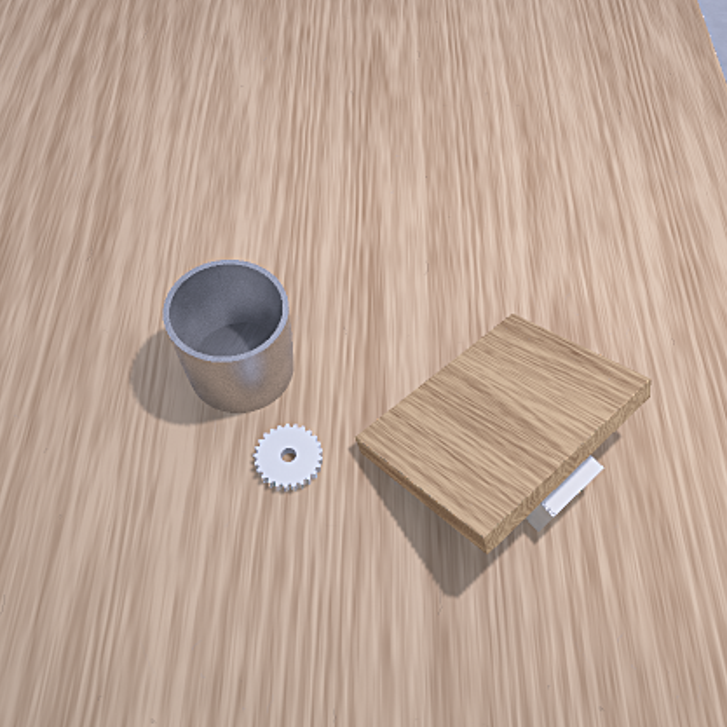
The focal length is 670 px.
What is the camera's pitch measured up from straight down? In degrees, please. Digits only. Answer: 29
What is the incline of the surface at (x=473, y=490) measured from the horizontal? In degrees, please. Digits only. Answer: 26
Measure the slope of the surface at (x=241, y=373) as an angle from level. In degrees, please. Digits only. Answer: 90
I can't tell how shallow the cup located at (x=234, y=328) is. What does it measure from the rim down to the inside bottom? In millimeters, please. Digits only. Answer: 66
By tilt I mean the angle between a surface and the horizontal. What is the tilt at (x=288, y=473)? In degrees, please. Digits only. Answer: 1
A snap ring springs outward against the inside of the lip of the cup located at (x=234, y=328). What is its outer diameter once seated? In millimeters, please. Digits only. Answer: 66
